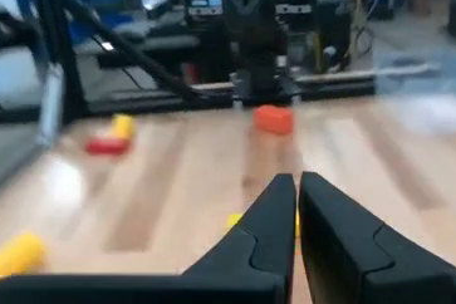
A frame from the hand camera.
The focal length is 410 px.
Q: In this wrist-cam shot, is the yellow block @ (19, 256) right of the fingers? True or false?
A: False
Q: in gripper frame, up/down to the yellow block @ (19, 256)? No need to be exact.
A: 18 cm down in the wrist view.
Q: fingertips to the yellow block @ (19, 256), forward component along the gripper's axis only? No need to be exact.
A: It's 20 cm.
